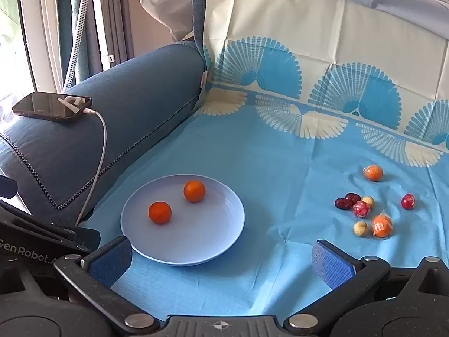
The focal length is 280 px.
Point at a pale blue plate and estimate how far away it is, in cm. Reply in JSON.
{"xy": [217, 238], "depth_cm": 42.6}
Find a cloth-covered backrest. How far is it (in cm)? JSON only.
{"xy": [336, 49], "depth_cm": 66.2}
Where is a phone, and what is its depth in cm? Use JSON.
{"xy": [52, 106], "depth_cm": 43.2}
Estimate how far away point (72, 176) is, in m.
0.417
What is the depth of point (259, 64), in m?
0.756
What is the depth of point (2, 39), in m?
1.043
